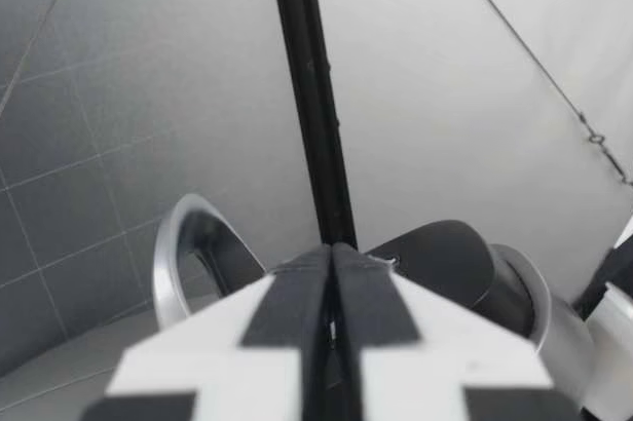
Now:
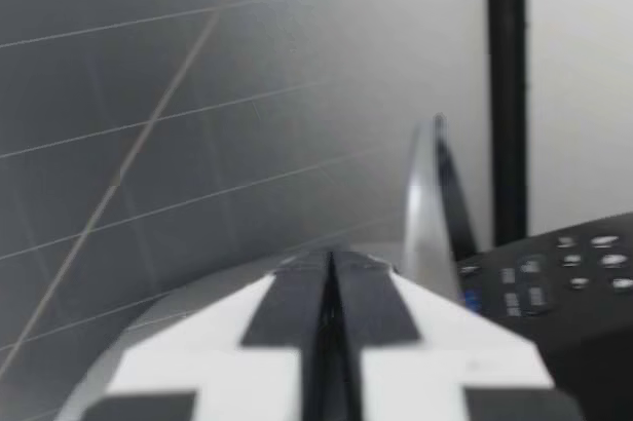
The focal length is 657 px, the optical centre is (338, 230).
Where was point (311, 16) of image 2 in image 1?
[115, 81]
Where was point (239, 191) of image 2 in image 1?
[60, 262]
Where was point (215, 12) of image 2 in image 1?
[10, 86]
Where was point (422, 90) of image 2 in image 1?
[239, 141]
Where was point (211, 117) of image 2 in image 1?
[19, 191]
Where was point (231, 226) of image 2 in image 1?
[56, 298]
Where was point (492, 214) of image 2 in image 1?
[323, 248]
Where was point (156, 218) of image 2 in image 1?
out of view
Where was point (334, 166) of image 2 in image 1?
[159, 224]
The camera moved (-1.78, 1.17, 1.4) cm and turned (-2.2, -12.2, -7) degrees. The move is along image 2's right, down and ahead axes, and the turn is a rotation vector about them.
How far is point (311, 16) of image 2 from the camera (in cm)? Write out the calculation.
Match in image 1: (115, 81)
Lens distortion: small
With the camera's turn undone = (115, 81) rotated by (2.2, 12.2, 7) degrees = (281, 45)
Shift in x = 281 - 311 = -30 px
Pixels from centre = 281 - 338 = -57 px
Depth = (focal length × move right - pixels from centre × move ahead) / shift = (657 × (-1.78) - (-57) × 1.4) / (-30) = (-1169.46 - (-79.8)) / (-30) = -1089.66 / (-30) = 36.3 cm
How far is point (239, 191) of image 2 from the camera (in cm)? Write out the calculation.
Match in image 1: (60, 262)
Lens distortion: small
With the camera's turn undone = (60, 262) rotated by (2.2, 12.2, 7) degrees = (213, 212)
Shift in x = 213 - 239 = -26 px
Pixels from centre = 213 - 338 = -125 px
Depth = (focal length × move right - pixels from centre × move ahead) / shift = (657 × (-1.78) - (-125) × 1.4) / (-26) = (-1169.46 - (-175)) / (-26) = -994.46 / (-26) = 38.2 cm
